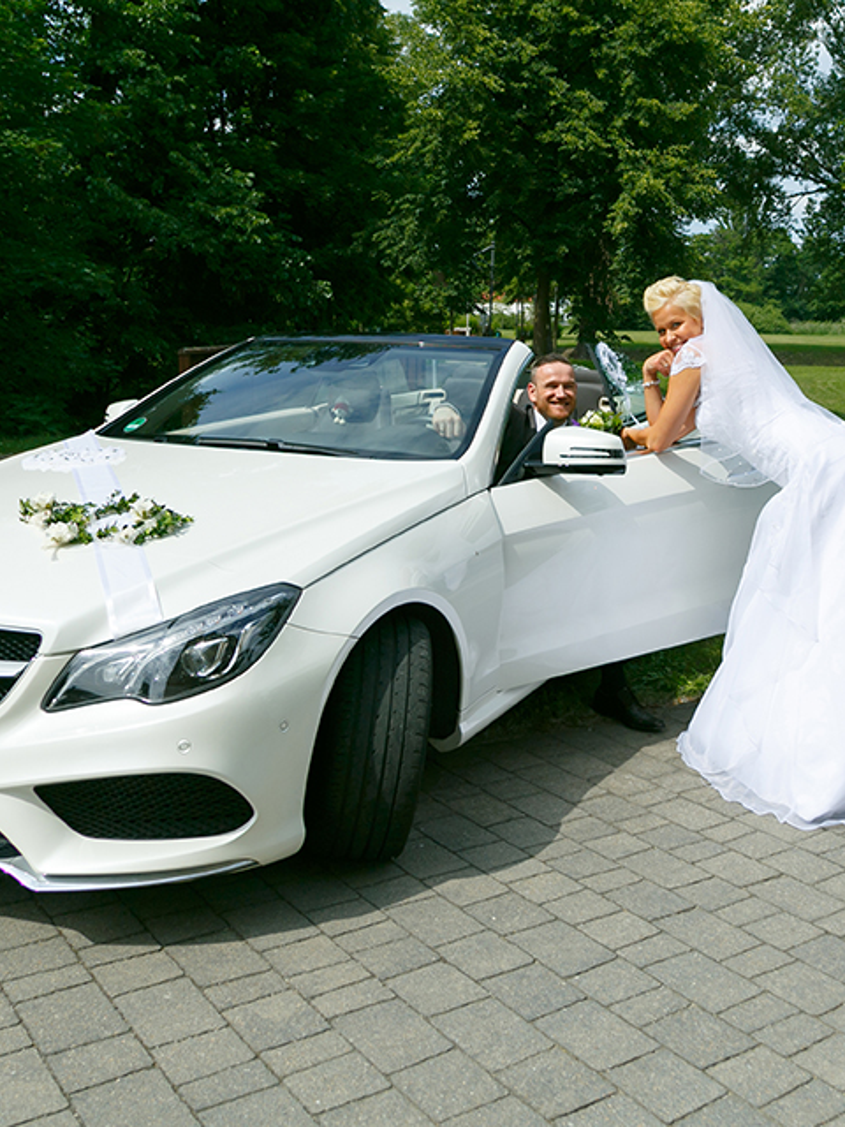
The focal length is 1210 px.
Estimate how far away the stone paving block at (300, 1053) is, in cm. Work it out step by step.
Edge pixels: (268, 1066), (344, 1039)
Physical size ≈ 18.4 cm
Apparent size = √((344 − 268)² + (1066 − 1039)²) = 81 px
Depth = focal length × physical size ÷ apparent size = 1210 × 18.4 ÷ 81 = 274.9 cm
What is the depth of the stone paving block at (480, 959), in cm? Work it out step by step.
Edge pixels: (440, 948), (532, 961)
Physical size ≈ 24.8 cm
Apparent size = √((532 − 440)² + (961 − 948)²) = 93 px
Depth = focal length × physical size ÷ apparent size = 1210 × 24.8 ÷ 93 = 322.7 cm
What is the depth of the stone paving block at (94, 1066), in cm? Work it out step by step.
Edge pixels: (55, 1076), (143, 1047)
Physical size ≈ 20.9 cm
Apparent size = √((143 − 55)² + (1076 − 1047)²) = 93 px
Depth = focal length × physical size ÷ apparent size = 1210 × 20.9 ÷ 93 = 271.9 cm
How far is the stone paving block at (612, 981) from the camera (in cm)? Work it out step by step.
Edge pixels: (576, 979), (658, 985)
Physical size ≈ 21.4 cm
Apparent size = √((658 − 576)² + (985 − 979)²) = 82 px
Depth = focal length × physical size ÷ apparent size = 1210 × 21.4 ÷ 82 = 315.8 cm
